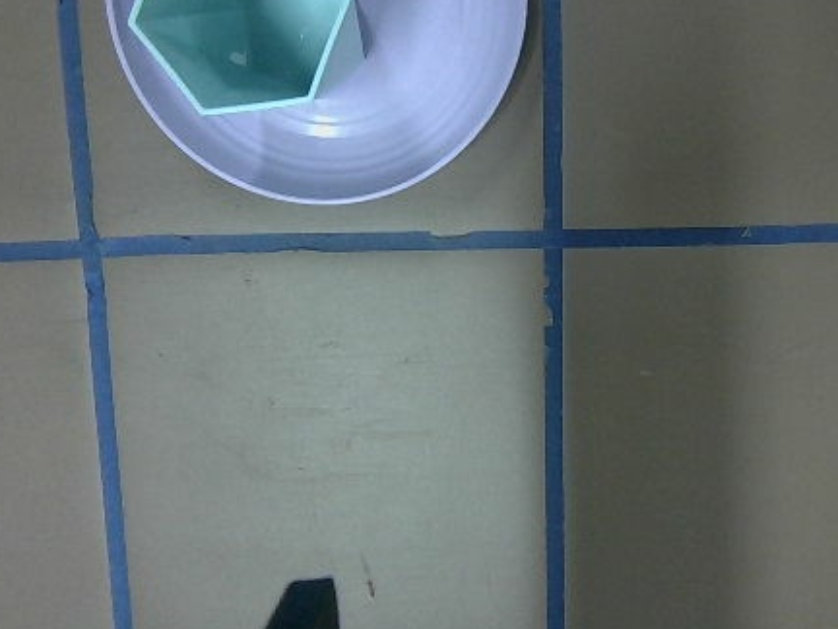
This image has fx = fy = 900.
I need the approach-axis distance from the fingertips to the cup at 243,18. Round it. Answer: about 12 inches
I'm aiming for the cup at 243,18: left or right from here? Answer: left
